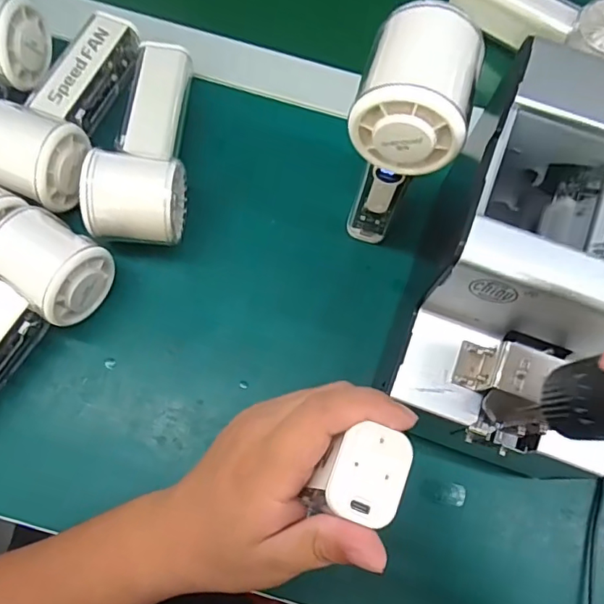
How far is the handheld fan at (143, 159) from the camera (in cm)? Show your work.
Endpoints: (145, 42), (137, 242)
Actual size ~ 13.2 cm
Apparent size = sqrt((145 - 137)**2 + (242 - 42)**2) = 200 px
Focal length ~ 530 px
Distance = focal length * actual size / apparent size = 530 * 13.2 / 200 = 35.0 cm
